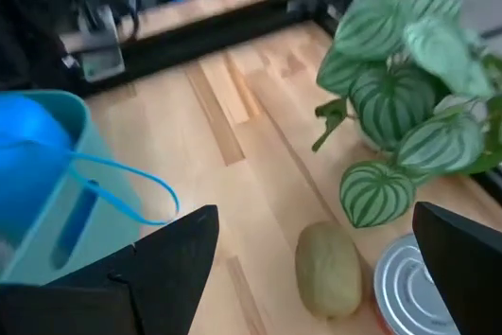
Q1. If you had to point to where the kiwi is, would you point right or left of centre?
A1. Right.

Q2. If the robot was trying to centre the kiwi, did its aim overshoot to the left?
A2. Yes.

